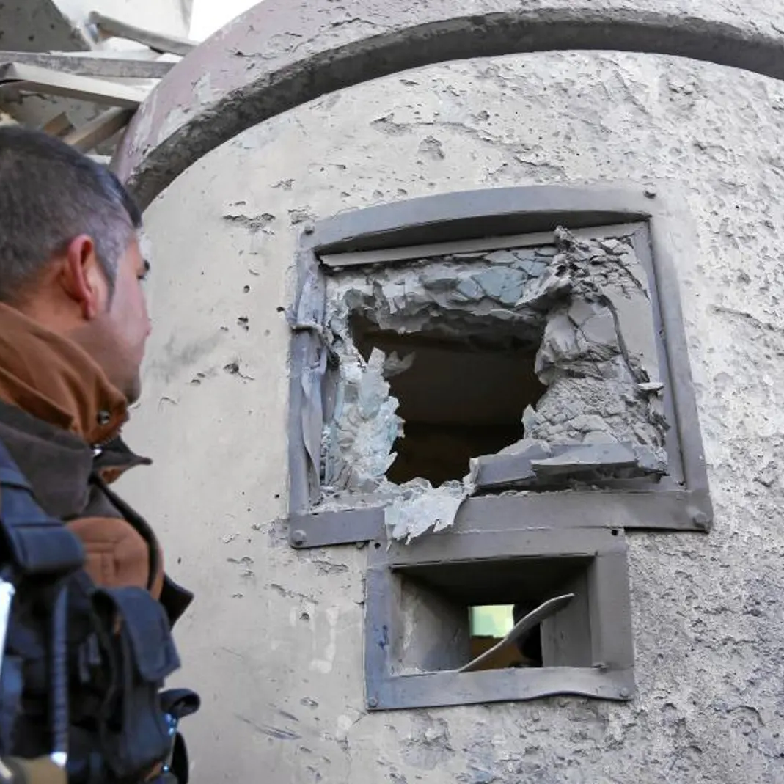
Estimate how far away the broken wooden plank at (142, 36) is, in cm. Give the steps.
Edge pixels: (87, 20), (189, 51)
Actual size ~ 37.0 cm
Size in pixels = sqrt((189 - 87)**2 + (51 - 20)**2) = 107 px
Focal length ~ 1080 px
Depth = focal length * actual size / size in pixels = 1080 * 37.0 / 107 = 373.5 cm
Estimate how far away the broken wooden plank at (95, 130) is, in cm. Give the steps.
Edge pixels: (74, 146), (131, 109)
Actual size ~ 21.2 cm
Size in pixels = sqrt((131 - 74)**2 + (146 - 109)**2) = 68 px
Depth = focal length * actual size / size in pixels = 1080 * 21.2 / 68 = 336.7 cm
